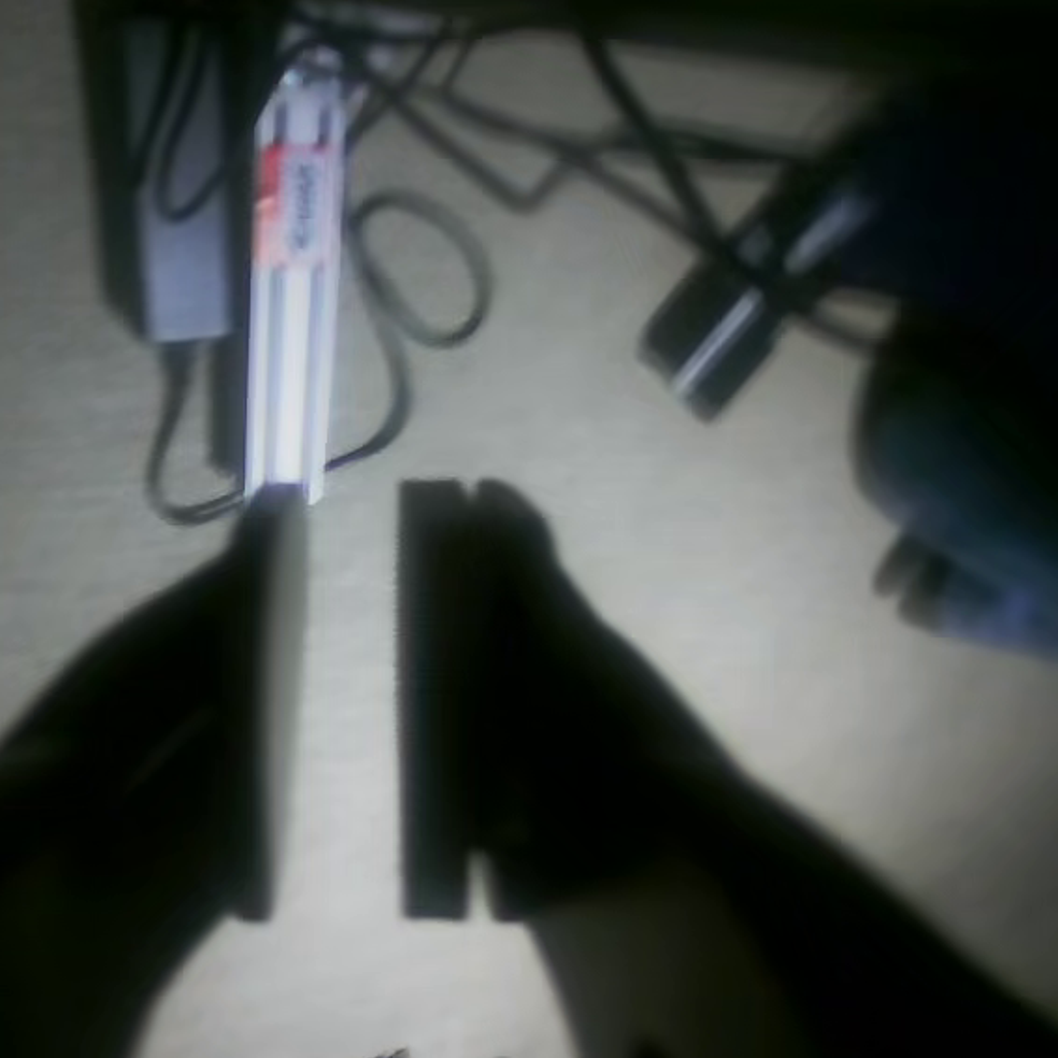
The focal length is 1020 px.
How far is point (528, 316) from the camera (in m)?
0.808
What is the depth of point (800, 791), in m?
1.268
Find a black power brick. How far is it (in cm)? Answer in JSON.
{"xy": [167, 161], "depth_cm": 62.8}
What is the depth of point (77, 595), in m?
0.781
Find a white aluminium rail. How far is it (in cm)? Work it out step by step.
Position in the image: (296, 322)
Edges: (247, 271), (338, 275)
Apparent size = sqrt((338 - 247)^2 + (275 - 271)^2) = 91 px
True size ≈ 6.4 cm
Depth = focal length * true size / apparent size = 1020 * 6.4 / 91 = 71.7 cm
